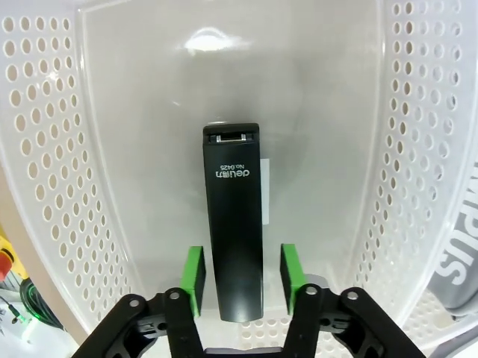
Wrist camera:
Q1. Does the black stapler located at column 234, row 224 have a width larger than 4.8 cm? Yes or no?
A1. no

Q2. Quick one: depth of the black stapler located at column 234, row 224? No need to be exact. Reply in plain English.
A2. The depth at the black stapler located at column 234, row 224 is 13 cm.

